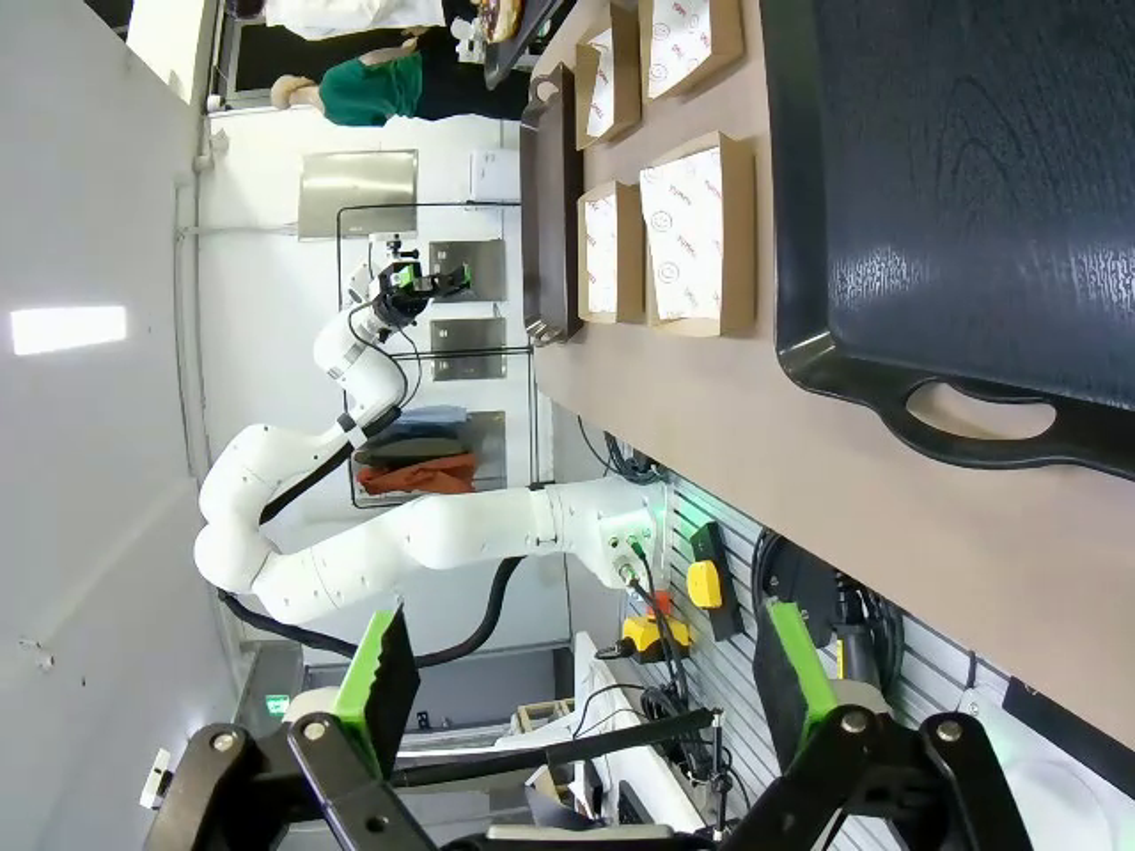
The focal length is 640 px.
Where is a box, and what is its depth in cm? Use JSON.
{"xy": [625, 293], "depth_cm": 62.2}
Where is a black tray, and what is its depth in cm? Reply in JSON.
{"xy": [954, 133], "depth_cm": 23.3}
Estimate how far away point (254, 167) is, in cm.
374.4
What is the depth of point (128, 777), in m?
2.168
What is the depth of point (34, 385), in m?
1.942
